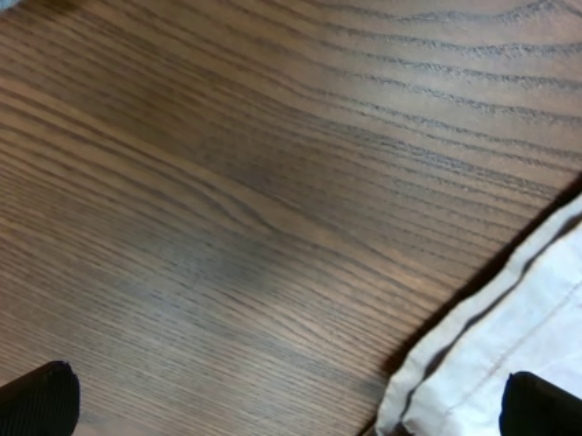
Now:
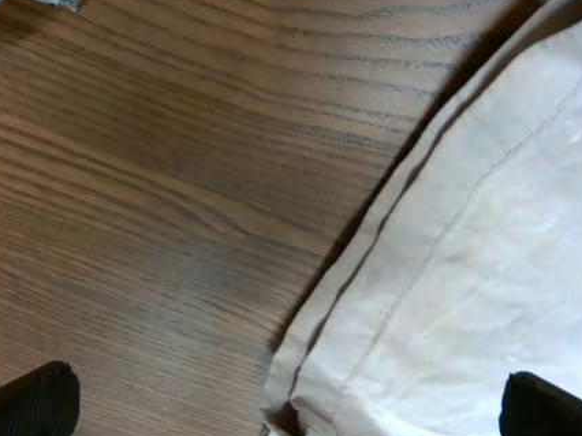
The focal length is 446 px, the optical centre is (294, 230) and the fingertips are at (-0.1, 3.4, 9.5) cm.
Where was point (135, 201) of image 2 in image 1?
[161, 188]
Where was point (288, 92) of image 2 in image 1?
[327, 89]
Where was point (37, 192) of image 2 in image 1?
[62, 172]
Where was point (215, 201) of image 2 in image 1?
[242, 194]
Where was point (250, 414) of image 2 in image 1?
[258, 409]
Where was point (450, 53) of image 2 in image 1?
[493, 64]
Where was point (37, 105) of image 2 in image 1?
[70, 84]
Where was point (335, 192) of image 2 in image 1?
[364, 192]
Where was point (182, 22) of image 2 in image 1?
[225, 10]
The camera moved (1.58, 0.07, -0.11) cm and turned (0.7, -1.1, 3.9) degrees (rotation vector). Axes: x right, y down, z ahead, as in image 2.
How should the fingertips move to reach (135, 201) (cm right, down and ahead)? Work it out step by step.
In image 1: (161, 188)
Lens distortion: small
Corrected for the turn = (161, 188) rotated by (-0.7, 1.1, -3.9) degrees = (168, 202)
Disparity in x = 168 - 135 = 33 px
Pixels from centre = 168 - 294 = -126 px
Depth = (focal length * move right - pixels from centre * move ahead) / disparity = (446 * 1.58 - (-126) * (-0.11)) / 33 = (704.68 - 13.86) / 33 = 690.82 / 33 = 20.9 cm
Right of the camera = (x - centre x) * depth / focal length = (135 - 294) * 20.9 / 446 = -7.5 cm
Down from the camera = (y - centre y) * depth / focal length = (201 - 230) * 20.9 / 446 = -1.4 cm
Offset = (right, down, depth) - fingertips = (-7.5, -1.4, 20.9) - (-0.1, 3.4, 9.5) = (-7.4, -4.8, 11.4) cm
Between the fingers? no
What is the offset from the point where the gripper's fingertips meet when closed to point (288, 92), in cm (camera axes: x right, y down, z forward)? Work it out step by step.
In image 1: (327, 89)
Lens distortion: small
Corrected for the turn = (327, 89) rotated by (-0.7, 1.1, -3.9) degrees = (326, 93)
Disparity in x = 326 - 288 = 38 px
Pixels from centre = 326 - 294 = 32 px
Depth = (focal length * move right - pixels from centre * move ahead) / disparity = (446 * 1.58 - 32 * (-0.11)) / 38 = (704.68 - (-3.52)) / 38 = 708.2 / 38 = 18.6 cm
Right of the camera = (x - centre x) * depth / focal length = (288 - 294) * 18.6 / 446 = -0.3 cm
Down from the camera = (y - centre y) * depth / focal length = (92 - 230) * 18.6 / 446 = -5.8 cm
Offset = (right, down, depth) - fingertips = (-0.3, -5.8, 18.6) - (-0.1, 3.4, 9.5) = (-0.2, -9.2, 9.1) cm
Between the fingers? no
